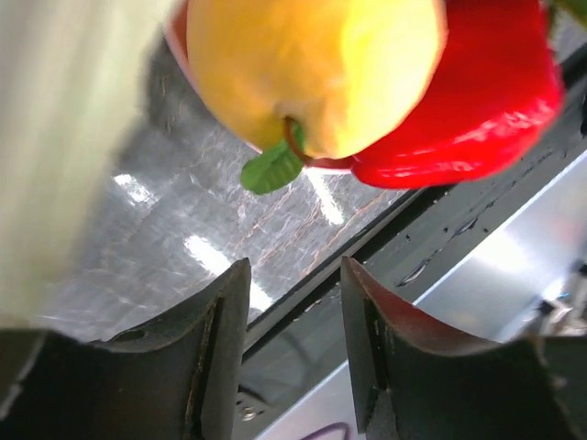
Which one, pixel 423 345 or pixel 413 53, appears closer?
pixel 423 345

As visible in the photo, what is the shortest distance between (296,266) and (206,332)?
0.17 metres

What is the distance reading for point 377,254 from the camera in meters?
0.30

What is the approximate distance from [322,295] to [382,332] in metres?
0.22

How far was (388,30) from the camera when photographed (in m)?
0.09

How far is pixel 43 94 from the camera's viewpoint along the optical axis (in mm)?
127

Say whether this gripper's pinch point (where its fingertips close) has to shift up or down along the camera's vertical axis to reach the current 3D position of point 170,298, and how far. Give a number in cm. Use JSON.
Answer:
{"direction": "down", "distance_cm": 2.6}

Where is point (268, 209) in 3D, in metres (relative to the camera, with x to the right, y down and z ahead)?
(-0.018, -0.007, 0.210)

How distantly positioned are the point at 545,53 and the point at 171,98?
5.65 inches

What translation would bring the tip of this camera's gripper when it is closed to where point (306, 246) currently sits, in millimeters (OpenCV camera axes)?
(7, -2, 96)

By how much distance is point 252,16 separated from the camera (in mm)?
93

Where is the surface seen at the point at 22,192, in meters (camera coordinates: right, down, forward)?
(-0.109, -0.012, 0.140)

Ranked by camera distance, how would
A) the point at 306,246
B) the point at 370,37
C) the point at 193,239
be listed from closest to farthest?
the point at 370,37, the point at 193,239, the point at 306,246

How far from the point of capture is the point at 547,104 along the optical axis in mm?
128

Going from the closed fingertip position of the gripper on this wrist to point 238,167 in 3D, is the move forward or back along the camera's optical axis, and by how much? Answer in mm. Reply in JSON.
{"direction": "forward", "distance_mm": 35}

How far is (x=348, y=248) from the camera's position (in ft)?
0.91

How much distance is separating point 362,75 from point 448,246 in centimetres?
29.3

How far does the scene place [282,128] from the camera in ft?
0.35

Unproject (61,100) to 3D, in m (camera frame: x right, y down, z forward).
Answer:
(-0.087, -0.044, 0.130)

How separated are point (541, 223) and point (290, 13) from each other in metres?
0.48

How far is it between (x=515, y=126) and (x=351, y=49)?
8.2 centimetres

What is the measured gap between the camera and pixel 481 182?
32.0 cm

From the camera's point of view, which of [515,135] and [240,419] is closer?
[515,135]

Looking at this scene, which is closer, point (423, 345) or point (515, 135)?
point (423, 345)

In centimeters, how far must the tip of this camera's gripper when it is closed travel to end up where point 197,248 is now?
7.4

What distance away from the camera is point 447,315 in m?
0.45

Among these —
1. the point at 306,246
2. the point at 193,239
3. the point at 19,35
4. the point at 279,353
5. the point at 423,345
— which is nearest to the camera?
the point at 423,345
